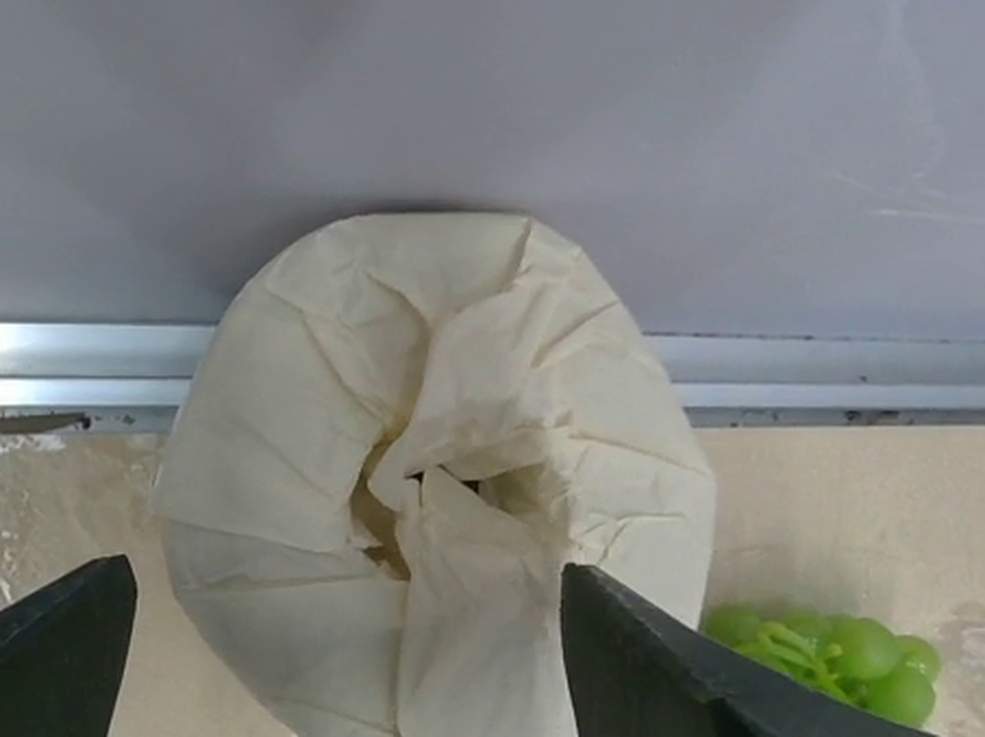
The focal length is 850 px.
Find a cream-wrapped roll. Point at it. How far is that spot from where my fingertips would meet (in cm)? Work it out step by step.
Where the fingertips would meet: at (343, 593), depth ≈ 14.8 cm
Cream-wrapped roll: at (412, 359), depth ≈ 16.8 cm
Forward = object depth - fingertip depth = 16.8 - 14.8 = 2.0 cm
Right of the fingertips ≈ 1.3 cm
Down from the fingertips ≈ -4.3 cm
Straight-line distance = sqrt(forward^2 + right^2 + down^2) = sqrt(2.0^2 + 1.3^2 + (-4.3)^2) = 4.9 cm
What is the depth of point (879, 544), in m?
0.313
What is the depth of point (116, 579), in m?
0.142
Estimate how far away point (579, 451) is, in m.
0.163
